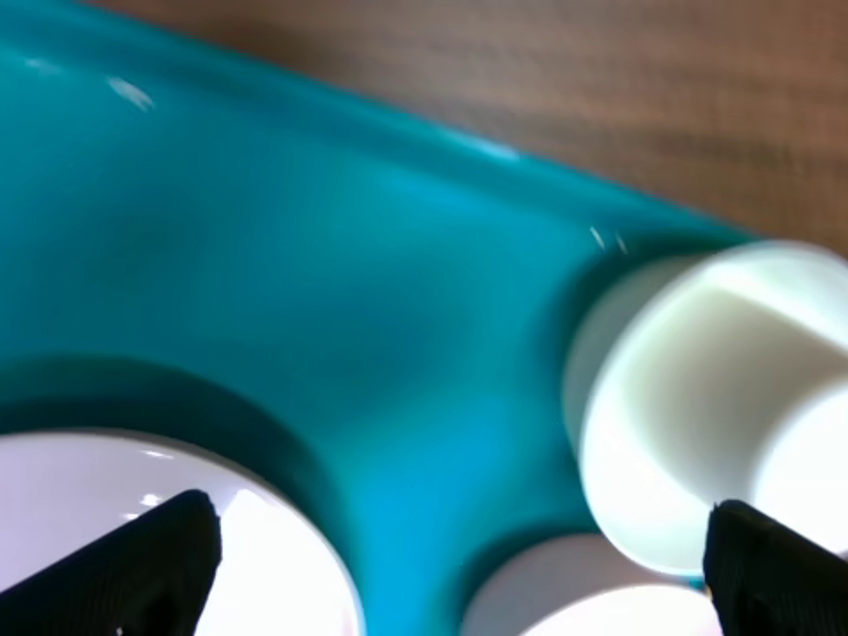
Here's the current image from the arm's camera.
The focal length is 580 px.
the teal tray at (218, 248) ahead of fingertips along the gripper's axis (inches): 4
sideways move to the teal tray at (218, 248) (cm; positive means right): -8
